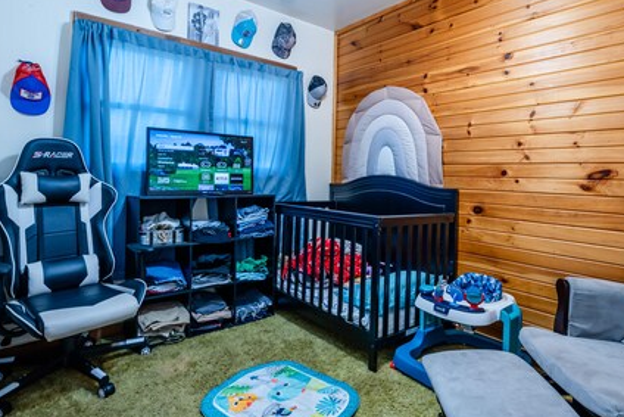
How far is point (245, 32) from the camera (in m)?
3.204
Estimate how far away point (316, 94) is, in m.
3.707
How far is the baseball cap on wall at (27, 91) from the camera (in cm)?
227.5
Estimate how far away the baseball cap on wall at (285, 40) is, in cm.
346.2
